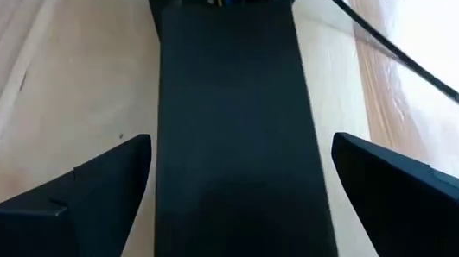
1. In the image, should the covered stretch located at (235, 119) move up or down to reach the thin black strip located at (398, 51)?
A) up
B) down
A
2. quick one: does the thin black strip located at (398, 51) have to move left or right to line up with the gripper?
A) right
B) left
B
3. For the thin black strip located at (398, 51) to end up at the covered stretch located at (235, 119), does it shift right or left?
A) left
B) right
A
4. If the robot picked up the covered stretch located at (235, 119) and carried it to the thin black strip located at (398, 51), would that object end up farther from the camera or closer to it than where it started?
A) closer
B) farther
B
